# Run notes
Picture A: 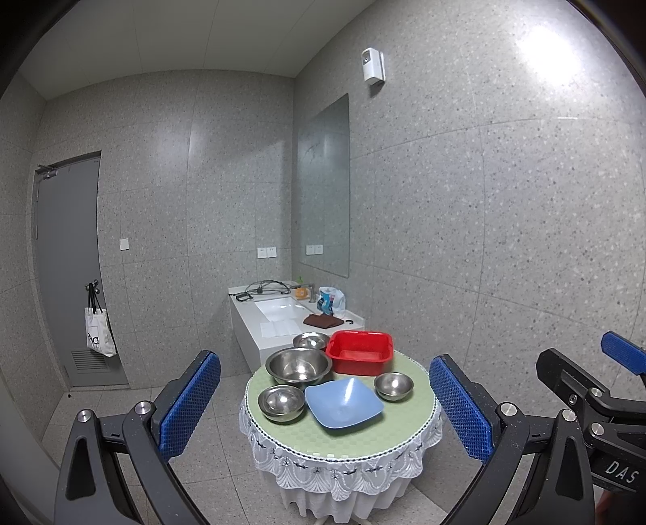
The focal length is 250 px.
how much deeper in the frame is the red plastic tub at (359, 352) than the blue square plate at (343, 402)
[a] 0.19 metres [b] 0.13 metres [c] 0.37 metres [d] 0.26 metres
c
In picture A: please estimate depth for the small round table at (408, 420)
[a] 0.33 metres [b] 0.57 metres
b
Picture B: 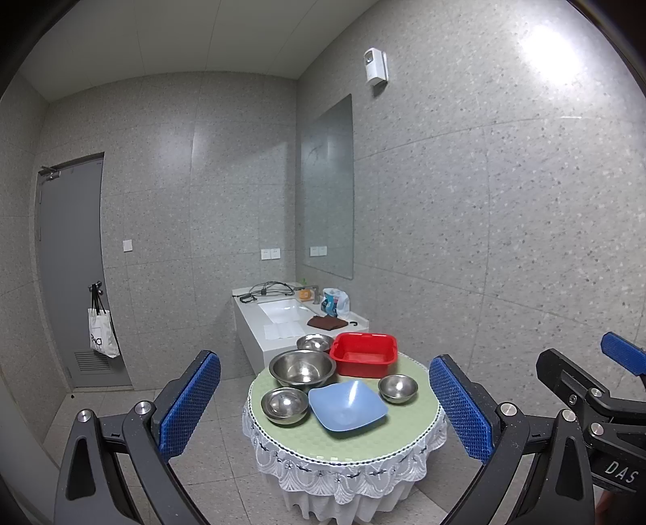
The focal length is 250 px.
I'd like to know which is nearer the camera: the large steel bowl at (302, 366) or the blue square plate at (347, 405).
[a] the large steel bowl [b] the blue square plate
b
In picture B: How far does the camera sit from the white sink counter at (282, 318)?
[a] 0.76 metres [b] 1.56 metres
b
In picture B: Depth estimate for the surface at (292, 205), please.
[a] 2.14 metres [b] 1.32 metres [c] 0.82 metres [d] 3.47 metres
a
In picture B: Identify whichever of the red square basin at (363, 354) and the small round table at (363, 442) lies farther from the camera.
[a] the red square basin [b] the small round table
a
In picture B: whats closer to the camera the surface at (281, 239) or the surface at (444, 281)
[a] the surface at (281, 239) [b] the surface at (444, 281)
b
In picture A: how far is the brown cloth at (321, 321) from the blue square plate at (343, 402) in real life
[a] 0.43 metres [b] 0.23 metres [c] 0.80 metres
c
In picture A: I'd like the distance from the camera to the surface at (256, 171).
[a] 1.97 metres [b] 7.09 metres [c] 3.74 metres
a
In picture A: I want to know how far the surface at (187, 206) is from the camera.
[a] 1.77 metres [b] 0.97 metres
a
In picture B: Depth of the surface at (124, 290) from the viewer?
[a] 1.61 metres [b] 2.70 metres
a
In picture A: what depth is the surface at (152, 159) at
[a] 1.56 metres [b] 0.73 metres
a
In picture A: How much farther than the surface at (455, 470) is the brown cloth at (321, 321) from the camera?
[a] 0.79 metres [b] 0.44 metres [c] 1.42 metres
a
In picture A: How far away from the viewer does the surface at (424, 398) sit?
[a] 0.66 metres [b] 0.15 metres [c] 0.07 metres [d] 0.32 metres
a
